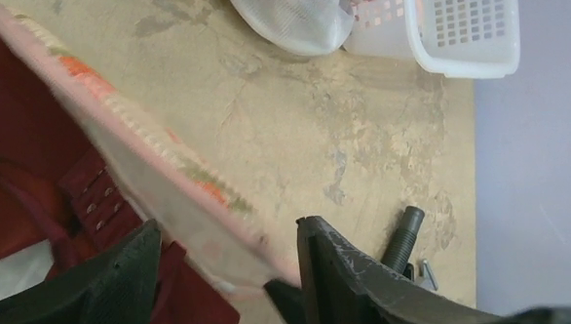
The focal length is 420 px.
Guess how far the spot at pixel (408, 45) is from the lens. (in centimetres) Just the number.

35.8

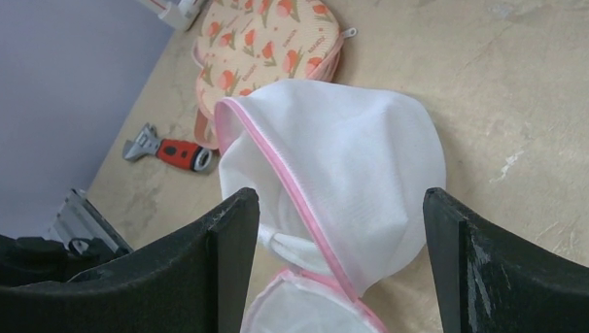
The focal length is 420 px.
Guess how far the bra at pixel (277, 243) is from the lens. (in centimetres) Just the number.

27.2

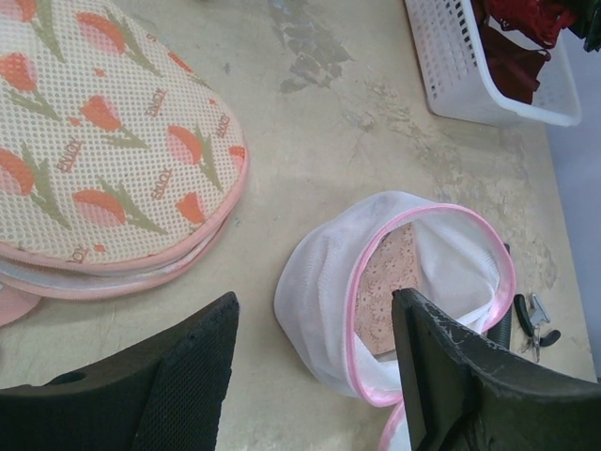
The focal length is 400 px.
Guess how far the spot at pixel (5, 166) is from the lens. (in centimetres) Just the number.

22.5

